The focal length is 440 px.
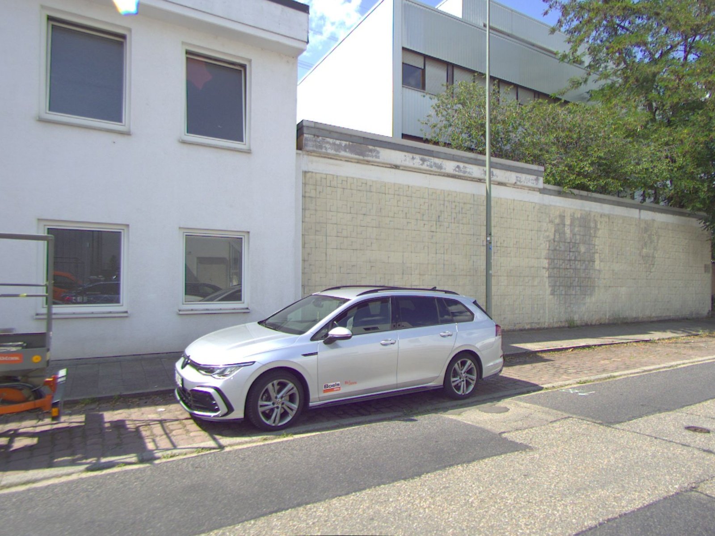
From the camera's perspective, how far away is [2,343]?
4.19 m

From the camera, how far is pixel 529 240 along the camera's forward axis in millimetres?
12617

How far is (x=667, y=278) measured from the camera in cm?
1658

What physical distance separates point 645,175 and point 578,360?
337 inches

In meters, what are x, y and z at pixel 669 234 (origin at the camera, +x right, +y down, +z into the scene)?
(11.57, -1.21, 16.65)

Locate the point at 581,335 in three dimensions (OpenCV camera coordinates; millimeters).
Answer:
(5771, 1674, 11484)

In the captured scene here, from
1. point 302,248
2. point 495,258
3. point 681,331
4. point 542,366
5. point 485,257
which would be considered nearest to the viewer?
point 542,366

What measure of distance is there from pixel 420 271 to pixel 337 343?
19.2 ft

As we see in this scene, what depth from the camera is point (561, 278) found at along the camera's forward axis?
13349mm

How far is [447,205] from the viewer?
1104 cm

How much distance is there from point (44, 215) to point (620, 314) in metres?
16.0

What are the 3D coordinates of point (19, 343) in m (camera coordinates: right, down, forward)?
(-3.45, 0.74, 4.40)

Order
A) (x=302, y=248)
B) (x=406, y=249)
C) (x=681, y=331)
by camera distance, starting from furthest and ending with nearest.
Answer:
(x=681, y=331)
(x=406, y=249)
(x=302, y=248)

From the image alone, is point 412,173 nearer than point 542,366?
No

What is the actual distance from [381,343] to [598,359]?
5.72 meters

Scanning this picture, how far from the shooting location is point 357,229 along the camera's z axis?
381 inches

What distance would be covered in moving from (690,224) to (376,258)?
14652mm

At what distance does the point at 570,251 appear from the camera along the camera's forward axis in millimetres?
13510

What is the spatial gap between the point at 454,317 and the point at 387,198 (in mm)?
4505

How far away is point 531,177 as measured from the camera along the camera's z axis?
12.5 m

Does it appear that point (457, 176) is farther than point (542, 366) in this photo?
Yes

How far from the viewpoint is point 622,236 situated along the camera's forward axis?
1507 cm
